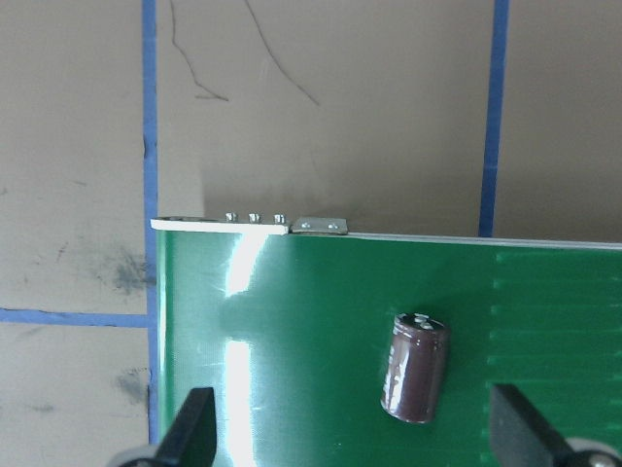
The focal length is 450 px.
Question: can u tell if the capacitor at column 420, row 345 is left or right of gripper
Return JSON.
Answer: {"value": "right"}

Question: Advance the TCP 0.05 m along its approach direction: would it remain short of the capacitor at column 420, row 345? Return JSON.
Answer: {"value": true}

